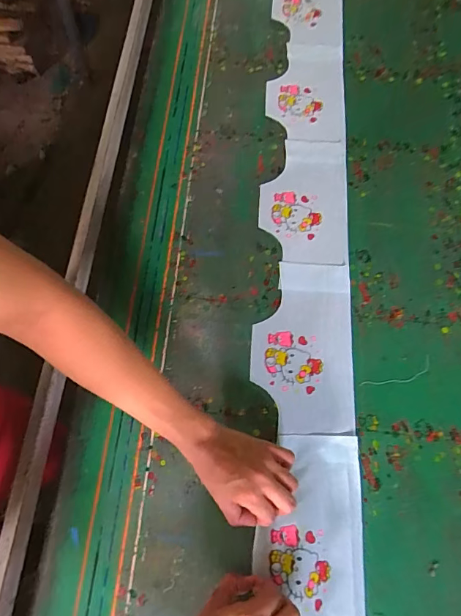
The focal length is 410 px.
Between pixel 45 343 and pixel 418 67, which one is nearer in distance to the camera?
pixel 45 343

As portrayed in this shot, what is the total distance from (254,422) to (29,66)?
8.418ft

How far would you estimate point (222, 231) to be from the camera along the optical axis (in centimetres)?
71.4

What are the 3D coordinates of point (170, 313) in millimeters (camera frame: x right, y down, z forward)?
(-96, 9, 647)

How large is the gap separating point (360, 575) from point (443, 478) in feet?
0.57

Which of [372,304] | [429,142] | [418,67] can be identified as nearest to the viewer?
[372,304]

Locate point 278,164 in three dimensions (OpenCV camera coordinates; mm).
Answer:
(88, -261, 763)

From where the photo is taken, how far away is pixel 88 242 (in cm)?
70.6

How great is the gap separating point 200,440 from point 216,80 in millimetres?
730

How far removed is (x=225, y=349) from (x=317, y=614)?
36.2 centimetres

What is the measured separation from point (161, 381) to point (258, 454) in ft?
0.51

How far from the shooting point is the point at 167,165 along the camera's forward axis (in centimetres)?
76.0

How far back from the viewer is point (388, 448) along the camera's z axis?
57.5 cm

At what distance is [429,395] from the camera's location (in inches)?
23.98

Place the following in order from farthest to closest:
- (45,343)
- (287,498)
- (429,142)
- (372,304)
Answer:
1. (429,142)
2. (372,304)
3. (287,498)
4. (45,343)

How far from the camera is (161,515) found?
0.54 metres

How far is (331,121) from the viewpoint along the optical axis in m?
0.81

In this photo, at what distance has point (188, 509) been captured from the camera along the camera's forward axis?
0.54 metres

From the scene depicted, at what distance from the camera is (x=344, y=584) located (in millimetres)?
509

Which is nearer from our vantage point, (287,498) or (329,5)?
(287,498)

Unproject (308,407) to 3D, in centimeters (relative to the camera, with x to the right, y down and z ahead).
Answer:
(11.4, 14.7, 59.5)

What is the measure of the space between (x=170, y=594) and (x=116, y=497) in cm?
13.8

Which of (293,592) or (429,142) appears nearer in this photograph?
(293,592)
